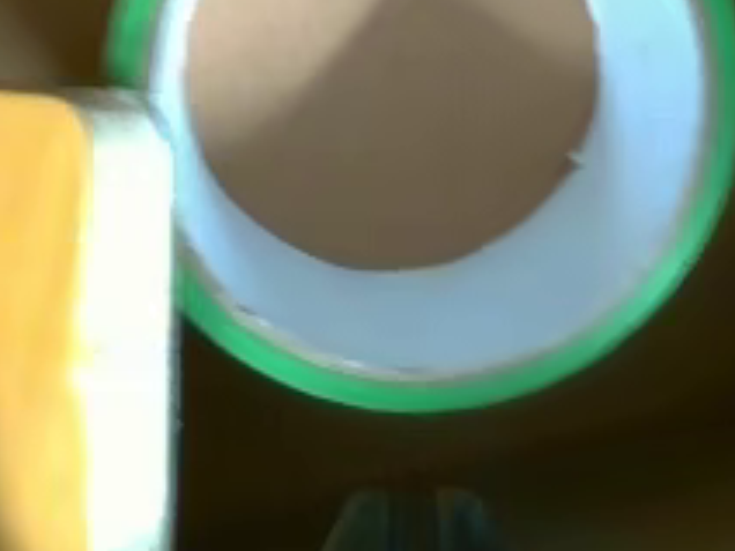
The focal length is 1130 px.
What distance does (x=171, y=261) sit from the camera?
15.5cm

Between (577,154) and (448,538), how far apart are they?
133 mm

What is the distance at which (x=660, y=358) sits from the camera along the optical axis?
0.719 feet

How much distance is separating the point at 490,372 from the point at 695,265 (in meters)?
0.068

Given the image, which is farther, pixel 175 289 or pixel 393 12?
pixel 393 12

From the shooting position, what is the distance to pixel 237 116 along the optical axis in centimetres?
20.0

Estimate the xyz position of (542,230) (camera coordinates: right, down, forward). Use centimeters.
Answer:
(3.2, -0.8, 20.1)

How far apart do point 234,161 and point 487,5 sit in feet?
0.175

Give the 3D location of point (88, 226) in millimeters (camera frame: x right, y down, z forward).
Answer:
(-34, -6, 141)

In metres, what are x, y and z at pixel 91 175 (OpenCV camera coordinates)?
(-0.033, -0.013, 0.139)

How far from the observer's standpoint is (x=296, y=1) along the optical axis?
19.5cm

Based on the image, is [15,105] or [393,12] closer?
[15,105]

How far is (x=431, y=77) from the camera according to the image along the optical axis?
7.91 inches

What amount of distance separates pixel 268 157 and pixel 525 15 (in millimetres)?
53

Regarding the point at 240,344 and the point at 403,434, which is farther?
the point at 403,434

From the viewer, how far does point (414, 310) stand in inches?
7.43

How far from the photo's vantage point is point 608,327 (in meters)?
0.166

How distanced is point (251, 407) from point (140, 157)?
85mm

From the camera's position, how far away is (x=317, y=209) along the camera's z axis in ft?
0.673

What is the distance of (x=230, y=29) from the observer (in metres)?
0.195

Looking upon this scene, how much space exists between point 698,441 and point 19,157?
135mm

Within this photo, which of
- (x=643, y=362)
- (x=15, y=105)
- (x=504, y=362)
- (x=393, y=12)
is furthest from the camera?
(x=643, y=362)

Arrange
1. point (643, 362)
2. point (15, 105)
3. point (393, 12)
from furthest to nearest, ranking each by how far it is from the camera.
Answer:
point (643, 362) → point (393, 12) → point (15, 105)
